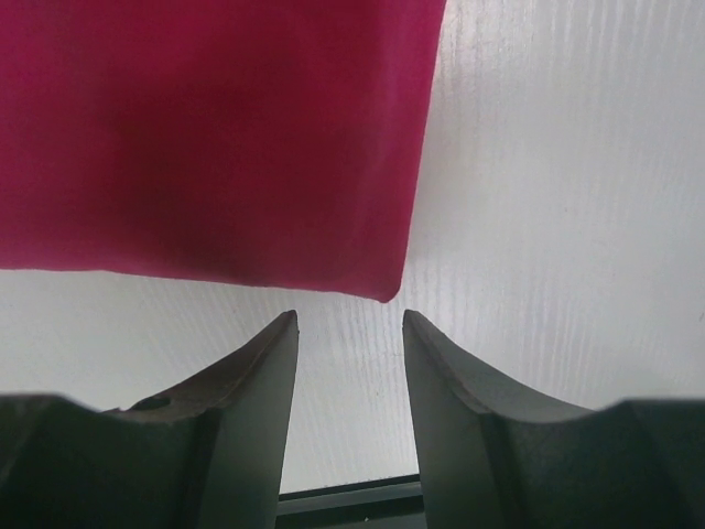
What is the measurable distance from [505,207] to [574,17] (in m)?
0.061

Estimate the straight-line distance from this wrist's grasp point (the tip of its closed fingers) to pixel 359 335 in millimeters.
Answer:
36

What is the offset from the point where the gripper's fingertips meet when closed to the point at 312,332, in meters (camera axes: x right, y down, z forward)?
(-0.016, 0.008, 0.032)

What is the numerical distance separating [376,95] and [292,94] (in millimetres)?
20

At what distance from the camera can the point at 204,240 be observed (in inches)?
4.53

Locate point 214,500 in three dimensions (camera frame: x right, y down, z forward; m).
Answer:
(-0.022, 0.036, 0.066)

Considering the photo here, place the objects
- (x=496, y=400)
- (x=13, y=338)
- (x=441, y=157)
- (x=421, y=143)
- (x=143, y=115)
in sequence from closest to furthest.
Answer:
(x=496, y=400)
(x=143, y=115)
(x=421, y=143)
(x=441, y=157)
(x=13, y=338)

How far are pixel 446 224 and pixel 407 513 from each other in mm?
193

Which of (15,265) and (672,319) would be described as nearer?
(15,265)

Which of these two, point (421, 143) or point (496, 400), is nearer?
point (496, 400)

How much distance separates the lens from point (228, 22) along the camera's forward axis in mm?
89

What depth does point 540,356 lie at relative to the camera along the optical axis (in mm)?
198

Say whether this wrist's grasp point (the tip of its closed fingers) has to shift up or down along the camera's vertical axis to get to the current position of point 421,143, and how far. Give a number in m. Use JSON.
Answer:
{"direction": "up", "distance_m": 0.054}

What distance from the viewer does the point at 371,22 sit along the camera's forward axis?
9.3 centimetres

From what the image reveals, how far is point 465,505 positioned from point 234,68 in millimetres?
97

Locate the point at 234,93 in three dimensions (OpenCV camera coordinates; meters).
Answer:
(-0.027, -0.040, 0.096)

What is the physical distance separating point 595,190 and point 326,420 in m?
0.155

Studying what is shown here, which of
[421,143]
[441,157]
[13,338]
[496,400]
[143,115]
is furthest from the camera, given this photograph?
[13,338]

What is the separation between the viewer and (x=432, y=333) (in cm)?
12.0

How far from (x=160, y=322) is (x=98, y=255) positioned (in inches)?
2.43

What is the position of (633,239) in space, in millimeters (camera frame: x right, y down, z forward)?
(110, -12, 167)

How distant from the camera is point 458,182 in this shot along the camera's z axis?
0.150 m

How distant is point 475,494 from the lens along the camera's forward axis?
0.214ft

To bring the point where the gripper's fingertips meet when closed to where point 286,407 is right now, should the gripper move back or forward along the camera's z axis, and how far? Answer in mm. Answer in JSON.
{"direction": "back", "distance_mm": 26}

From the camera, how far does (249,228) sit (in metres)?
0.114

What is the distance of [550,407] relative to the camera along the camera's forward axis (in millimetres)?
71

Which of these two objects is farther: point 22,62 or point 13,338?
point 13,338
